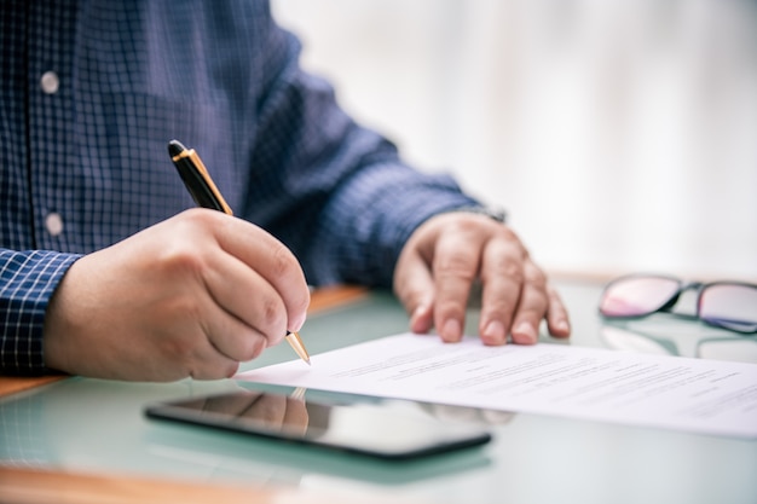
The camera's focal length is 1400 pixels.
How far is the eyeglass lens at 637,296 from where the picture was taken? In cm, please.

91.1 cm

Does the pen appear deeper in the image than the eyeglasses?

No

What's the range from the camera to the spot at 293,279? In cm, please.

67.8 cm

How much distance separates the camera from the spot at 218,40? In cm, please.

108.7 cm

Which object, the spot at 224,4 or the spot at 33,368, has more distance to the camera?

The spot at 224,4

